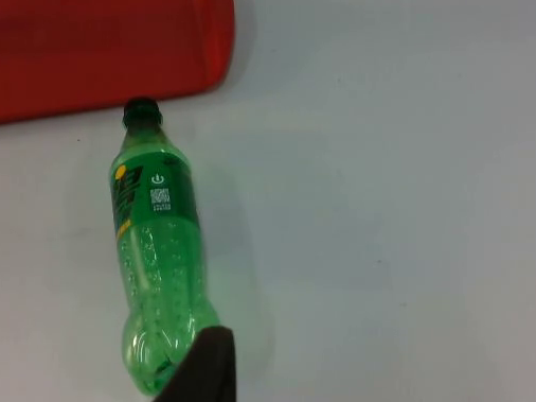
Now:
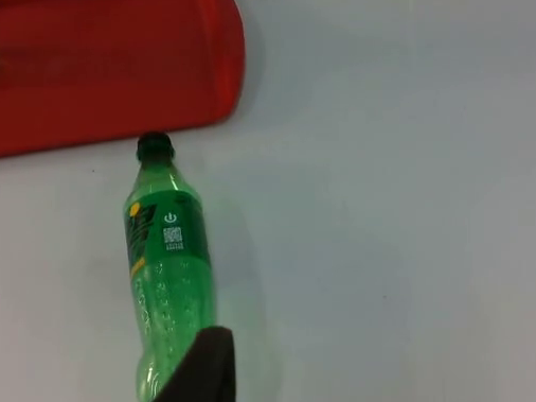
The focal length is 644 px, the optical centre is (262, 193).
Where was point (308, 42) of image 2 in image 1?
[301, 11]
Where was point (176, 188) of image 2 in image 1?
[163, 150]
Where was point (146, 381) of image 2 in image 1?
[132, 345]
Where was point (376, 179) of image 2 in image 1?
[371, 145]
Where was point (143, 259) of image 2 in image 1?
[129, 221]
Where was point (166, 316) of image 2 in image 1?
[153, 276]
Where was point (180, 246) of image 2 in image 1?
[167, 207]
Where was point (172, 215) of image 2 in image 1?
[159, 177]
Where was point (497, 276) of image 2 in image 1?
[496, 239]
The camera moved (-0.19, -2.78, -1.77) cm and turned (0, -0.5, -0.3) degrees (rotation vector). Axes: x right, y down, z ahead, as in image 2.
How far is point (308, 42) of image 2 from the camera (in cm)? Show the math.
Match in image 1: (301, 11)
Lens distortion: small
Without the rotation = (301, 11) rotated by (0, 0.5, 0.3) degrees = (308, 11)
Shift in y = 11 - 42 = -31 px
Pixels from centre = 11 - 193 = -182 px
Depth = (focal length × move down - pixels from centre × move ahead) / shift = (644 × (-2.78) - (-182) × (-1.77)) / (-31) = (-1790.32 - 322.14) / (-31) = -2112.46 / (-31) = 68.1 cm
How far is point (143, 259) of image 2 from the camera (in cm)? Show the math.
Match in image 1: (129, 221)
Lens distortion: small
Without the rotation = (129, 221) rotated by (0, 0.5, 0.3) degrees = (135, 220)
Shift in y = 220 - 259 = -39 px
Pixels from centre = 220 - 193 = 27 px
Depth = (focal length × move down - pixels from centre × move ahead) / shift = (644 × (-2.78) - 27 × (-1.77)) / (-39) = (-1790.32 - (-47.79)) / (-39) = -1742.53 / (-39) = 44.7 cm
